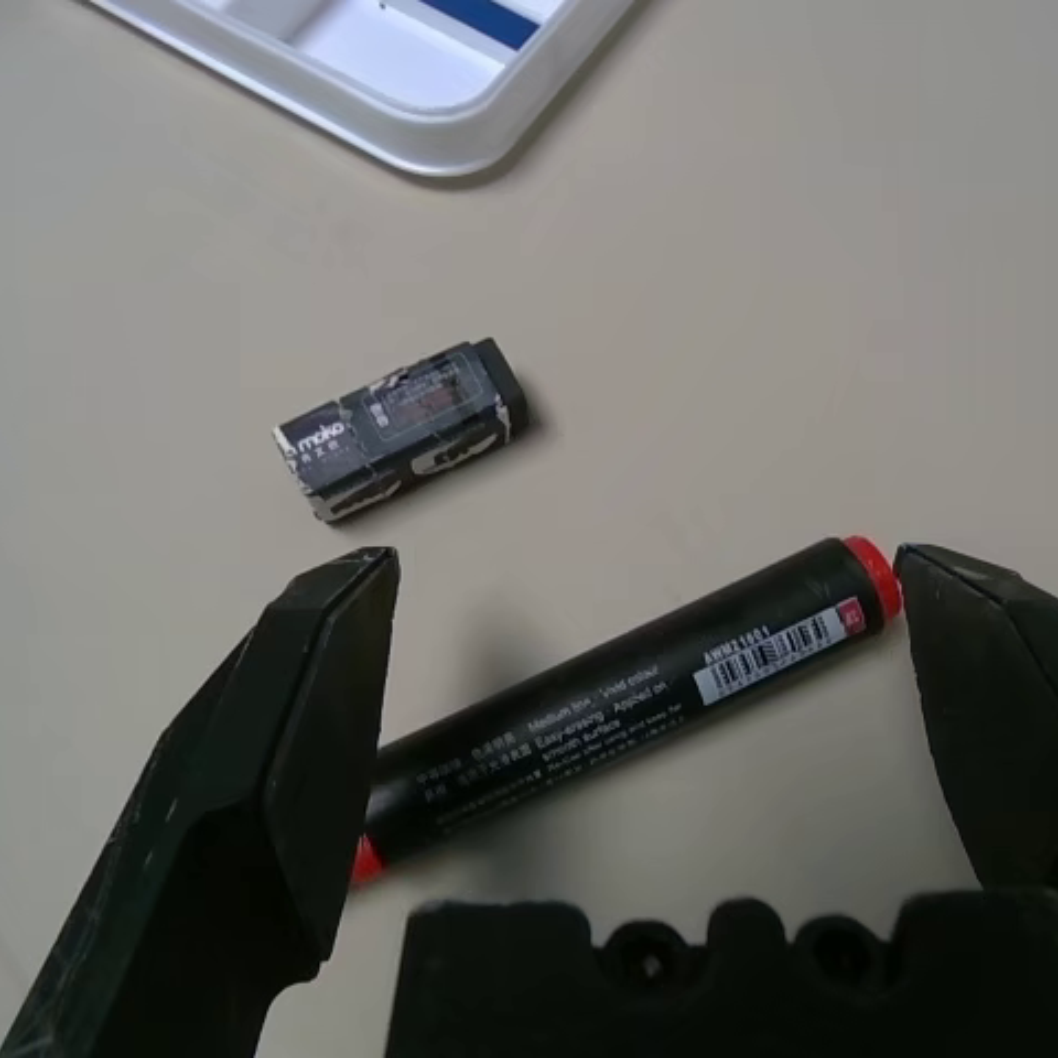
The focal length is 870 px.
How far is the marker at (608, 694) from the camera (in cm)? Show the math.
Physical span ≈ 1.8 cm
Opposite edges: (587, 651), (635, 750)
Apparent span = √((635 - 587)² + (750 - 651)²) = 110 px
Distance from the camera = focal length · physical span / apparent span = 870 · 1.8 / 110 = 14.2 cm
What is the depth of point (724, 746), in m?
0.15
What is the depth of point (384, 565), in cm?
11.6
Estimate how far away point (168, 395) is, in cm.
16.9
